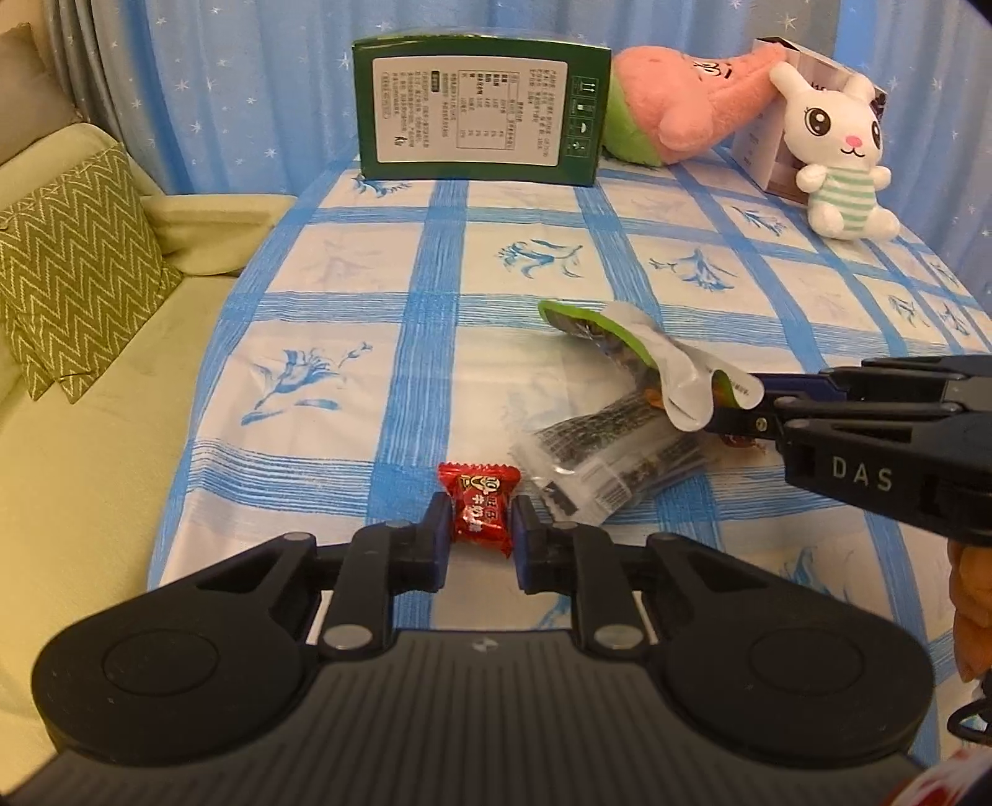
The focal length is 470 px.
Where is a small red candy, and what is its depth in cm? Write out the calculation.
Location: (479, 510)
Edge pixels: (470, 540), (480, 463)
Size in pixels = √((480 - 470)² + (540 - 463)²) = 78 px
Physical size ≈ 2.7 cm
Distance = focal length · physical size / size in pixels = 470 · 2.7 / 78 = 16.3 cm
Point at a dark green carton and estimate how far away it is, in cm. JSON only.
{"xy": [481, 109], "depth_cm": 31.6}
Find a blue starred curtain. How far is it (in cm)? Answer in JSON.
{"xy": [248, 81], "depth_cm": 67.9}
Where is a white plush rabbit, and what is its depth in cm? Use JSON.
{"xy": [837, 155], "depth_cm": 30.1}
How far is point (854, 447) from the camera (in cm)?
8.8
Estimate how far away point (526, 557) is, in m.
0.098
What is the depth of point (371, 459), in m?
0.186
